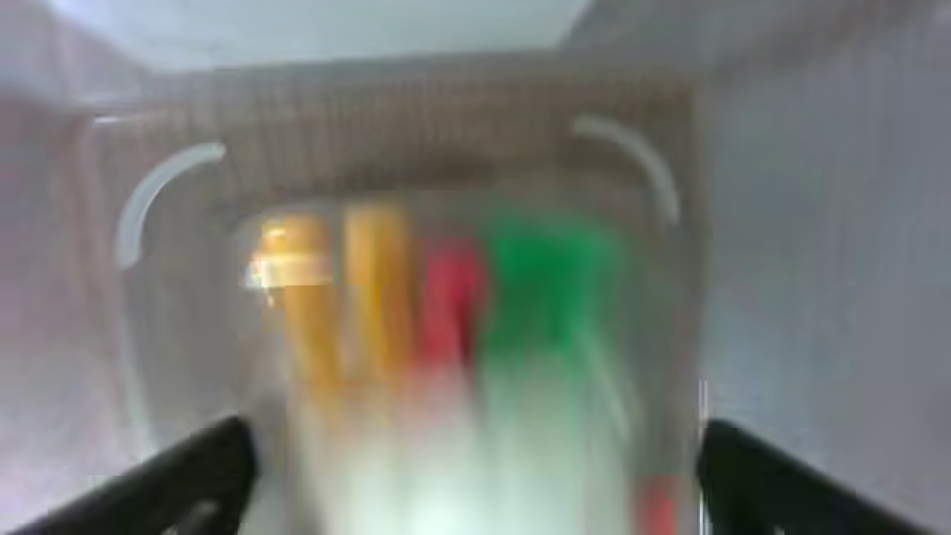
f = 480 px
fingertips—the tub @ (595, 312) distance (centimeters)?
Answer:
6.1 centimeters.
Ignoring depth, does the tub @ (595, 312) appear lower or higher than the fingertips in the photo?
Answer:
Higher.
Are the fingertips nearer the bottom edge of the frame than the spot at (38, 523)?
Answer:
No.
